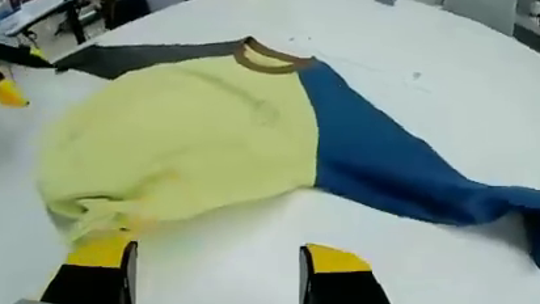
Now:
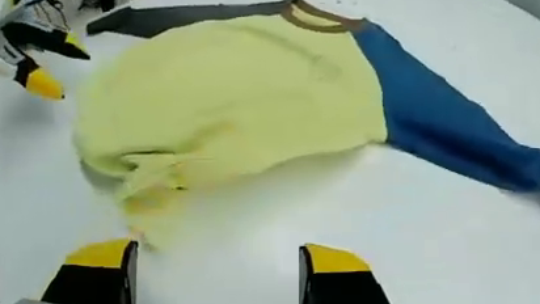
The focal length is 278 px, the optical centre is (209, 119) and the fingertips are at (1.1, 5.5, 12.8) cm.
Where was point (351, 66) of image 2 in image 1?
[293, 109]
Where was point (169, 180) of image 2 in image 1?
[114, 222]
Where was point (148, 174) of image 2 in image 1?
[97, 217]
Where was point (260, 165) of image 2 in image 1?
[194, 210]
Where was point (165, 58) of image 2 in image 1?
[122, 103]
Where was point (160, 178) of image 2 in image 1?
[107, 221]
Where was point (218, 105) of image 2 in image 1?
[165, 151]
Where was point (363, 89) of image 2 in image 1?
[301, 133]
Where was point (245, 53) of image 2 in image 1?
[194, 97]
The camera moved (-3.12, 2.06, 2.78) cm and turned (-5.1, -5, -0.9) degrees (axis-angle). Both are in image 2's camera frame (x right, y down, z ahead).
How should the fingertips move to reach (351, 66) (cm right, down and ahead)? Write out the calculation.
In image 1: (293, 109)
Lens distortion: too large to triangulate
Estimated depth ≈ 26.5 cm
Right of the camera ≈ 15.2 cm
Down from the camera ≈ -5.7 cm
From the fingertips = (right, down, depth) - fingertips = (15.2, -5.7, 26.5) - (1.1, 5.5, 12.8) = (14.1, -11.2, 13.7) cm
Between the fingers? no
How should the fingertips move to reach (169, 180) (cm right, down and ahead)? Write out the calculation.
In image 1: (114, 222)
Lens distortion: too large to triangulate
Estimated depth ≈ 20.0 cm
Right of the camera = (x - centre x) * depth / focal length = (169 - 209) * 20.0 / 278 = -2.9 cm
Down from the camera = (y - centre y) * depth / focal length = (180 - 119) * 20.0 / 278 = 4.4 cm
From the fingertips = (right, down, depth) - fingertips = (-2.9, 4.4, 20.0) - (1.1, 5.5, 12.8) = (-4.0, -1.1, 7.2) cm
Between the fingers? no
